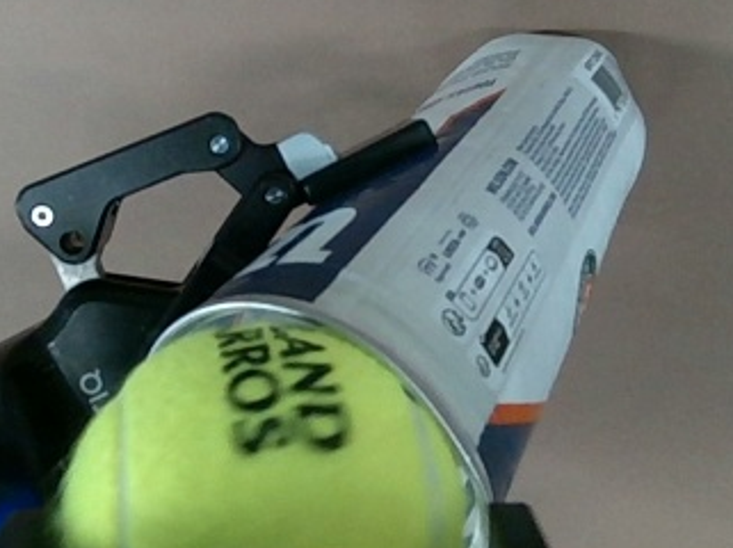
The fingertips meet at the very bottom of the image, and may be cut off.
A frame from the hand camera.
<question>Please say distance from gripper finger tip until the tennis ball near (268, 542). Answer in centimetres. Leave out the unit.</question>
<answer>3.7</answer>
<question>Along the line the hand is pointing, how far ahead of the fingertips does the ball can near (496, 243) lie, in centimetres? Leave out the unit.</question>
<answer>2.5</answer>
<question>Could you tell me how far to the left or right the ball can near (496, 243) is from the fingers, in centimetres? Leave out the unit. Positive means right.</question>
<answer>+4.6</answer>
